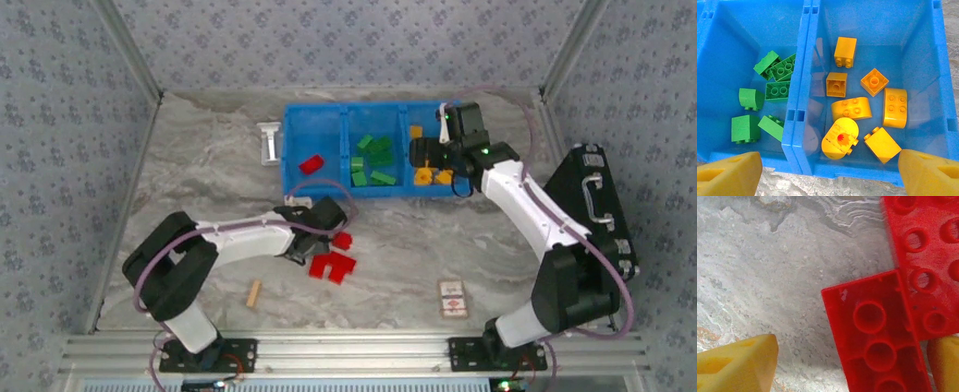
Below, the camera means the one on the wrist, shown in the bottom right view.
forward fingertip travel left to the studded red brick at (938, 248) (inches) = 0.3
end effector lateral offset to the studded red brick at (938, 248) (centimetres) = 3.4 to the right
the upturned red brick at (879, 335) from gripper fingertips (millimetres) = 18
